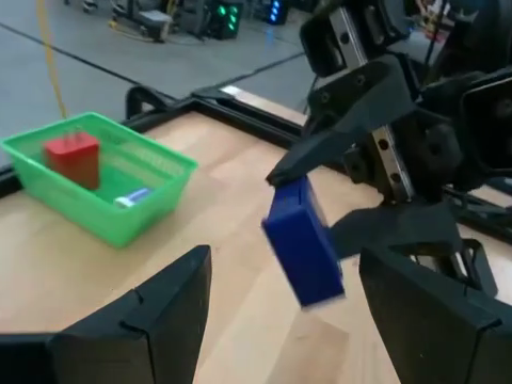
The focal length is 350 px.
Question: Suppose a toy car drives from the green basket at pixel (141, 164) straight to the photo's right side. Does it have to cross the middle of the photo?
Answer: yes

Question: Counting objects from the left edge of the photo, would the red block at pixel (73, 149) be counted before the small blue block at pixel (296, 228)?
Answer: yes

Question: If the image were flipped so that up becomes down, which side of the small blue block at pixel (296, 228) would the red block at pixel (73, 149) be on, left or right?
Answer: left

Question: Would the camera flash's light be stronger by the time it reached the small blue block at pixel (296, 228) than at the red block at pixel (73, 149)?
Answer: yes

